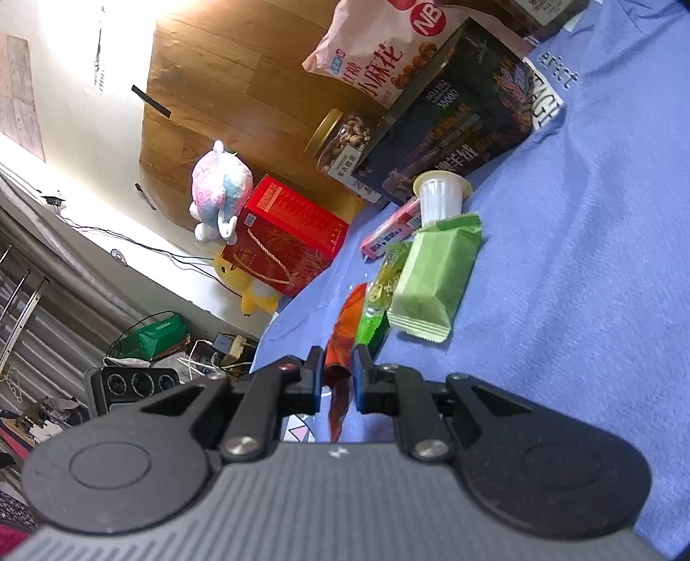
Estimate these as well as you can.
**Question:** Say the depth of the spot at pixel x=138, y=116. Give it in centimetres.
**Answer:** 57.6 centimetres

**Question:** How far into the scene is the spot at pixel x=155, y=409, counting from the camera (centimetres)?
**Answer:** 6.8 centimetres

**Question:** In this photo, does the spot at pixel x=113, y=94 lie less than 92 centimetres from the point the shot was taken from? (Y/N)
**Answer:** Y

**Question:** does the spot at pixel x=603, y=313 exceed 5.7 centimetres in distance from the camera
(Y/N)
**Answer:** Y

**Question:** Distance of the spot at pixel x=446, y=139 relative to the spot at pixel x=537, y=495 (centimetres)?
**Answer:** 27.4 centimetres

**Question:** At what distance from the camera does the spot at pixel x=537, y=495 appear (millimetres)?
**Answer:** 37 millimetres

